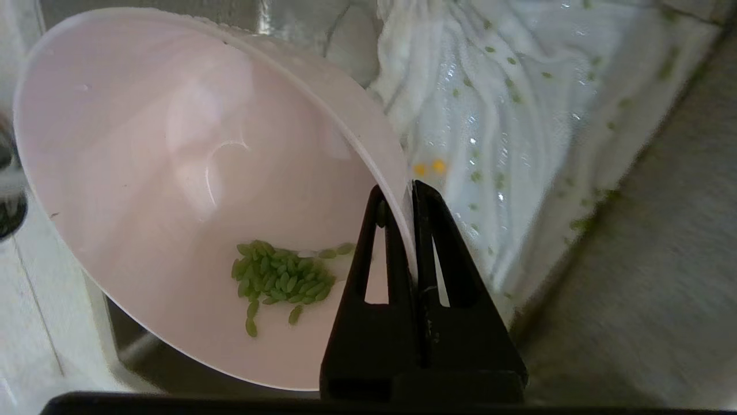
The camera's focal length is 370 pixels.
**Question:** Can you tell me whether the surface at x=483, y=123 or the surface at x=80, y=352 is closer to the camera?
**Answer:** surface at x=483, y=123

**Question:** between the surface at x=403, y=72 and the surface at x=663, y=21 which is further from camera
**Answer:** surface at x=403, y=72

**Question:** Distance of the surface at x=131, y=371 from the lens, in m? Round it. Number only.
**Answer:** 0.39

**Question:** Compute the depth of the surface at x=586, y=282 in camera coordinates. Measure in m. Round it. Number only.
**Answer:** 0.34

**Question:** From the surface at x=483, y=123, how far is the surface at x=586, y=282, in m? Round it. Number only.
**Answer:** 0.17

